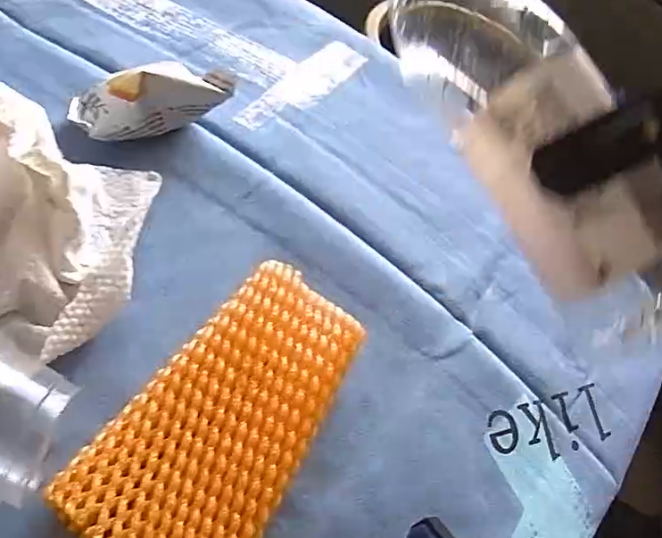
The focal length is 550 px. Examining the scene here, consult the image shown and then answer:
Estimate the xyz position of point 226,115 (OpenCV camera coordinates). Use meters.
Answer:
(-0.057, -0.091, 0.312)

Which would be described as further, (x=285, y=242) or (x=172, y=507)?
(x=285, y=242)

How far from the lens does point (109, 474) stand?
0.18m

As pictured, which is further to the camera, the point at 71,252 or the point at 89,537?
the point at 71,252

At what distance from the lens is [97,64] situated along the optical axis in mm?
312

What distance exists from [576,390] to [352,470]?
0.474 ft

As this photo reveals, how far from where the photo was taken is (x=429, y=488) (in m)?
0.23

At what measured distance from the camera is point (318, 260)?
0.28 m

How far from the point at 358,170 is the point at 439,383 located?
12.7cm

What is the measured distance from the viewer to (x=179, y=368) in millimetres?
212

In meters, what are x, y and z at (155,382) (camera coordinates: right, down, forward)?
(-0.070, 0.045, 0.207)

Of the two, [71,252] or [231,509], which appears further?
[71,252]

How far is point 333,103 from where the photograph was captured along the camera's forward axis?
339 mm

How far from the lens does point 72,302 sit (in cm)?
21.4

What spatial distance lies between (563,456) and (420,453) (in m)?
0.09

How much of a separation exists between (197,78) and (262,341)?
15.2 cm

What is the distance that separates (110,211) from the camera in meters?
0.23

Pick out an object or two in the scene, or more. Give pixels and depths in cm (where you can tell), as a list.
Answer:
- blue tablecloth (360, 250): 28.7 cm
- small folded wrapper (148, 103): 27.0 cm
- orange foam net (210, 428)
